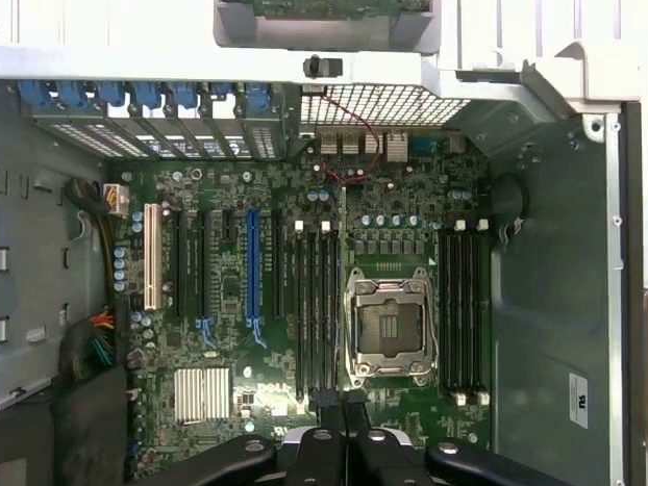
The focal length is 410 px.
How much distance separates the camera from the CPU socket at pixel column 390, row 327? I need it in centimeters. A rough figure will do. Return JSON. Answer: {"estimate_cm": 35}
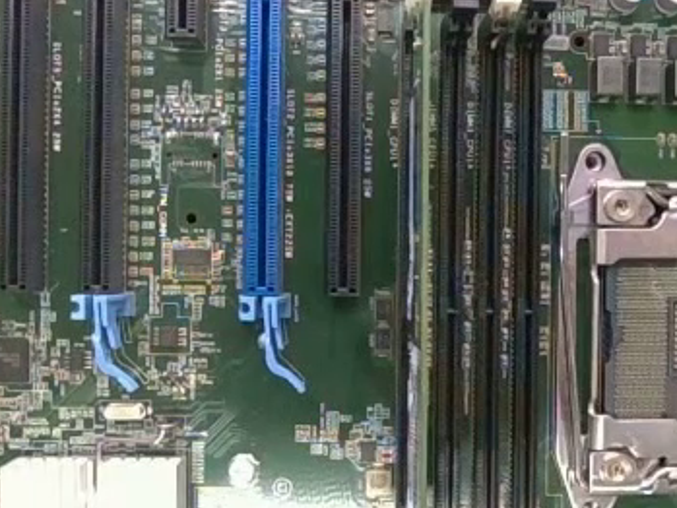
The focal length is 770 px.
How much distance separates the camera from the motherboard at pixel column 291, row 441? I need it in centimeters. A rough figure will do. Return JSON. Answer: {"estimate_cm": 20}
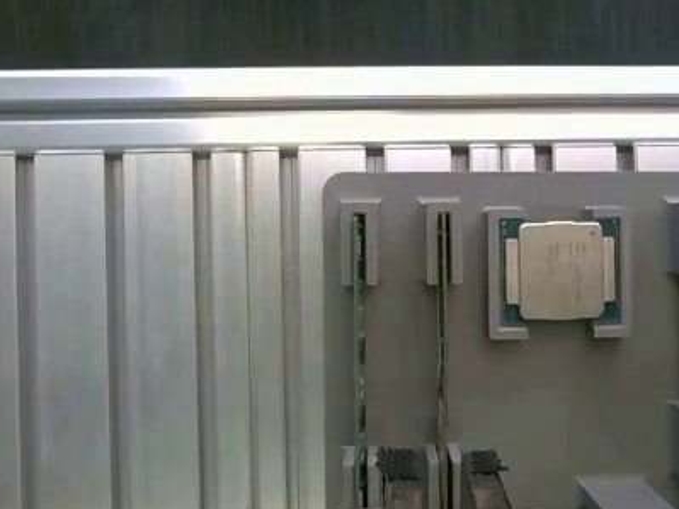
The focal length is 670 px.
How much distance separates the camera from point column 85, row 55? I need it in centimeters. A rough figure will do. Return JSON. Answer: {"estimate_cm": 115}
